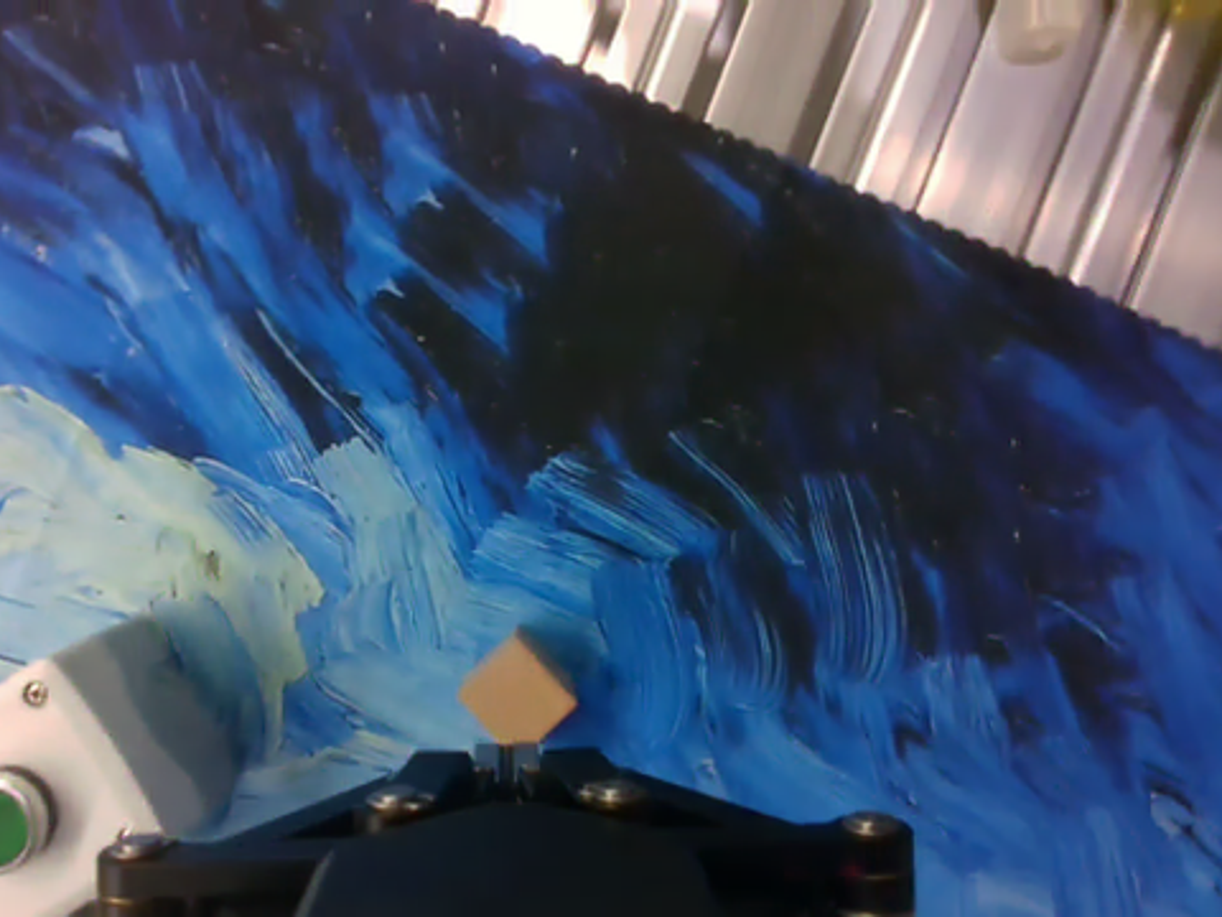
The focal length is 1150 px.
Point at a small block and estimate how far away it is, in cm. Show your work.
Position in the image: (515, 696)
Edge pixels: (486, 660), (548, 731)
Size in the image = sqrt((548 - 486)^2 + (731 - 660)^2) = 94 px
Real size: about 3.1 cm
Depth = focal length * real size / size in the image = 1150 * 3.1 / 94 = 37.9 cm
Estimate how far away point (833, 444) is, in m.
0.403
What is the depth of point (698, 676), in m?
0.407
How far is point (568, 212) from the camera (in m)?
0.406
